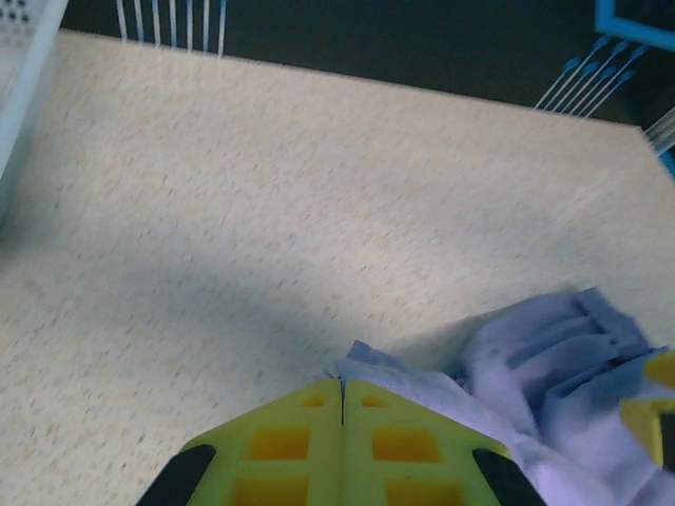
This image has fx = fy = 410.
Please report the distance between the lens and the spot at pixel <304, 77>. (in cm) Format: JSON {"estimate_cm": 54.4}
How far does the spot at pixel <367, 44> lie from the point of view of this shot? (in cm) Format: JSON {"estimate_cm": 53.4}
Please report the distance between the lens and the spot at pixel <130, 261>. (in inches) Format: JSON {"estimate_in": 13.8}
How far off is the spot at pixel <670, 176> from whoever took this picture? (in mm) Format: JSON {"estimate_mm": 687}
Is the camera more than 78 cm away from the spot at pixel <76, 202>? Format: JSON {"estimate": false}
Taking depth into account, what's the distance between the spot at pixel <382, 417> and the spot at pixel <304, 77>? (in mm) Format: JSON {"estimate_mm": 542}
